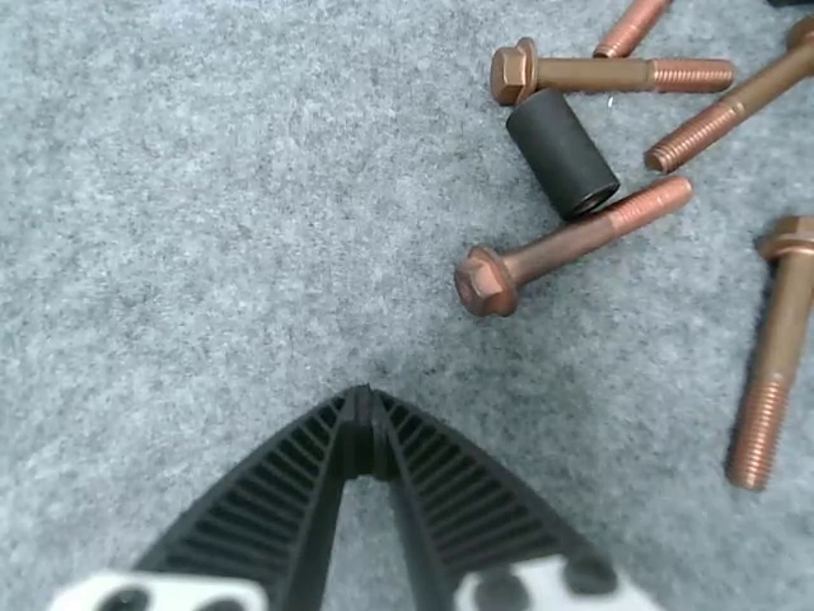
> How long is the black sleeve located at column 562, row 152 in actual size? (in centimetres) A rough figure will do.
about 4 centimetres
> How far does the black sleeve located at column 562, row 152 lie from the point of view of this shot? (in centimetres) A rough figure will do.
about 16 centimetres
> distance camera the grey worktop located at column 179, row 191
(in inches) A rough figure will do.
about 7 inches
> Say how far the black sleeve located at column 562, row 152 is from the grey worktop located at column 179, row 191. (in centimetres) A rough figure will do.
about 11 centimetres
